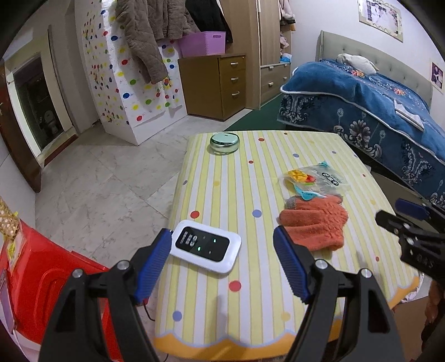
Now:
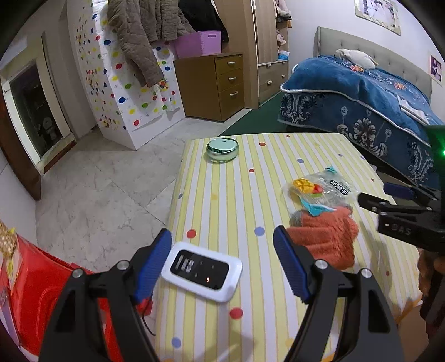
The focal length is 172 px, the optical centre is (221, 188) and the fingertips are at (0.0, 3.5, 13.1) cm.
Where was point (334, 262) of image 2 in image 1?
[324, 241]
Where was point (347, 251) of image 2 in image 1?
[336, 231]
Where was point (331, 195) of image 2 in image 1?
[322, 184]
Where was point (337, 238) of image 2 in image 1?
[327, 220]
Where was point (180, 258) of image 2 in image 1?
[184, 234]
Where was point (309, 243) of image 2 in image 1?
[301, 224]
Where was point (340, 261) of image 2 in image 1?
[330, 241]
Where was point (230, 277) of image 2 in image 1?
[230, 251]
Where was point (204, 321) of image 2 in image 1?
[205, 293]
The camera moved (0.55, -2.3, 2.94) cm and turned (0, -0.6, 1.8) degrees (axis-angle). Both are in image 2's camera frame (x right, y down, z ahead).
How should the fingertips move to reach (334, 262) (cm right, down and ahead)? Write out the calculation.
In image 1: (324, 241)
Lens distortion: too large to triangulate
Depth by eye ≈ 16.1 cm
Right of the camera ≈ 13.6 cm
Down from the camera ≈ 8.9 cm
Offset = (right, down, depth) - fingertips = (13.6, 8.9, 16.1) - (0.0, 3.5, 13.1) = (13.6, 5.4, 3.0) cm
Would closing now pinch that exact spot? no
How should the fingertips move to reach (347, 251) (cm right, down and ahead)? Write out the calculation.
In image 1: (336, 231)
Lens distortion: too large to triangulate
Depth by eye ≈ 16.0 cm
Right of the camera ≈ 15.5 cm
Down from the camera ≈ 7.7 cm
Offset = (right, down, depth) - fingertips = (15.5, 7.7, 16.0) - (0.0, 3.5, 13.1) = (15.5, 4.2, 2.9) cm
Would closing now pinch that exact spot? no
